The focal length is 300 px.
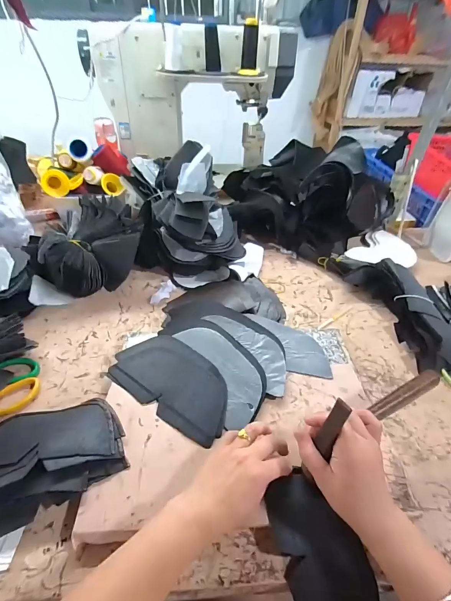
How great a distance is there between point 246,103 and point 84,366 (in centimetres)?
91.3

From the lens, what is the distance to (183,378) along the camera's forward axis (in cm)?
47.0

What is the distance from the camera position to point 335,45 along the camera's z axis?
1.677m

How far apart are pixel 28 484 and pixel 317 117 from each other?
2.268 m

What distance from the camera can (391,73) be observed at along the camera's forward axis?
1707mm

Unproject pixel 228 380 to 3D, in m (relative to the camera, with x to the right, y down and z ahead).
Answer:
(0.004, 0.123, 0.461)

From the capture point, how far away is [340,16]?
1.596 meters

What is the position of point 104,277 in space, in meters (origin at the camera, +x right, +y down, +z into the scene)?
(-0.254, -0.048, 0.632)

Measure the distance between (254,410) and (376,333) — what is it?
12.35 inches

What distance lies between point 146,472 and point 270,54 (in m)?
1.042

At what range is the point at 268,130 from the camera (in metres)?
2.132

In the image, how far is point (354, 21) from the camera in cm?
157.2

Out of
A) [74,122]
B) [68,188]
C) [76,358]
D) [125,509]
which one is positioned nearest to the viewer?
[125,509]

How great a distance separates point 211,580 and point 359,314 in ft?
1.664

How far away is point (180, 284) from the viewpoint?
685 millimetres

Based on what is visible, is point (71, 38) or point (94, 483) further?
point (71, 38)

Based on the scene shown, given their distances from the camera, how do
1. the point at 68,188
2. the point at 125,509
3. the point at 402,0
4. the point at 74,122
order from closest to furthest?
the point at 125,509 → the point at 68,188 → the point at 74,122 → the point at 402,0

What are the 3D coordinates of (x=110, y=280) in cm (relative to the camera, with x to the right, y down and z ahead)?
(-25.3, -4.4, 66.6)

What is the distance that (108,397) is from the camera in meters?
0.455

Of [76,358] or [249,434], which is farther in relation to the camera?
[76,358]

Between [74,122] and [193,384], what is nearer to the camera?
[193,384]

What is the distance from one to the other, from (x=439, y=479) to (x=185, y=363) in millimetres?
383

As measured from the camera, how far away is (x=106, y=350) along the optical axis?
548mm
